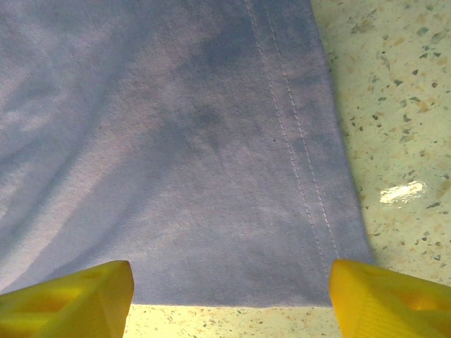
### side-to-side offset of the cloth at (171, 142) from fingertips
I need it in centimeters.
I'd say 2.8 cm to the left.

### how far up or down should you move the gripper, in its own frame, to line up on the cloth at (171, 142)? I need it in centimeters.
The gripper should go 2.7 cm up.

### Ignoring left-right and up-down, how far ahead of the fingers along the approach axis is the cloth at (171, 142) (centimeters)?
Close to 5.5 cm.

